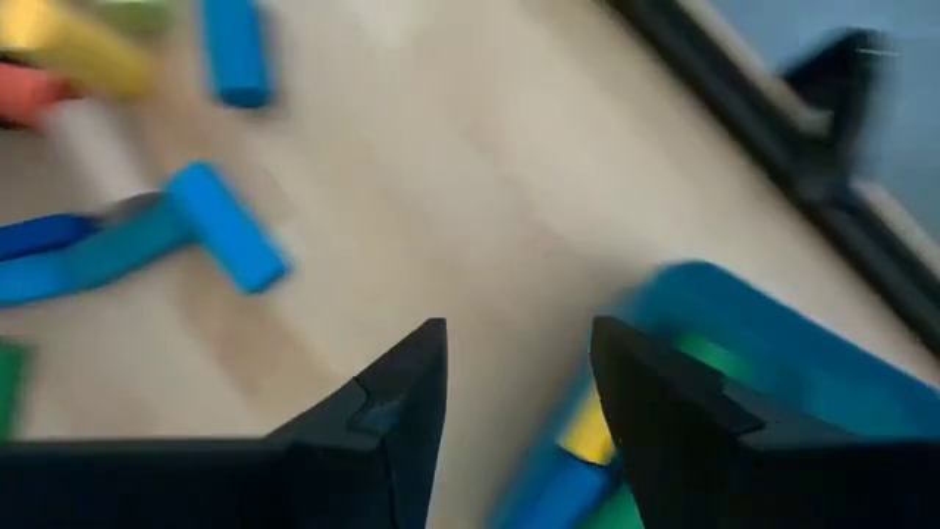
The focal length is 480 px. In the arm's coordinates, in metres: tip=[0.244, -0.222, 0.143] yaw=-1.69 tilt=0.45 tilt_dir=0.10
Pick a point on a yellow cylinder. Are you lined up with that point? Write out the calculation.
Yellow cylinder: at (60, 38)
Spot straight below the gripper: (516, 317)
Error right in the image ≈ -0.208 m
Error up in the image ≈ 0.128 m
Image right, in the arm's axes = (cos(yaw), sin(yaw)) = (cos(-1.69), sin(-1.69)) = (-0.119, -0.993)
Image up, in the arm's axes = (-sin(yaw), cos(yaw)) = (0.993, -0.119)
Move = error right × image right + error up × image up = -0.208 × (-0.119, -0.993) + 0.128 × (0.993, -0.119) = (0.152, 0.191) m
New position = tip + move = (0.244, -0.222) + (0.152, 0.191) = (0.396, -0.031) m
Length of the move = √(0.152² + 0.191²) = 0.244 m
Lined up (within 0.02 m)? 0.244 ≥ 0.02, so no
